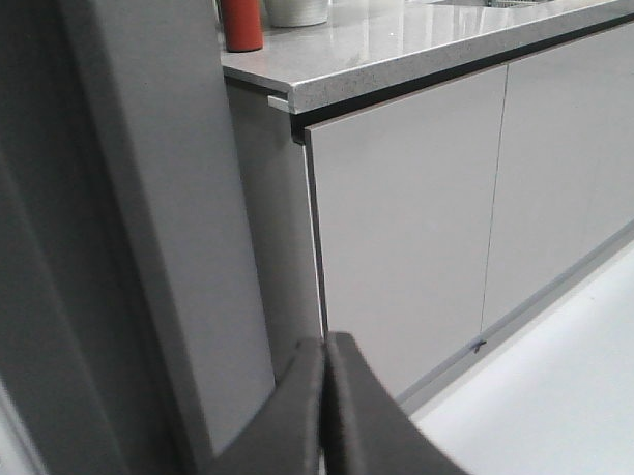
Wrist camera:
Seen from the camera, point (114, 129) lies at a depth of 7.5 inches.
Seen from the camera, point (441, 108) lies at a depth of 35.7 inches.
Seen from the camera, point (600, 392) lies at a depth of 45.1 inches.
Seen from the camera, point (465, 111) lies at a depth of 37.4 inches.
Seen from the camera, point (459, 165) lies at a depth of 39.3 inches.
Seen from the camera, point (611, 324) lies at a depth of 52.9 inches.
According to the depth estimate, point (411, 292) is 41.2 inches from the camera.
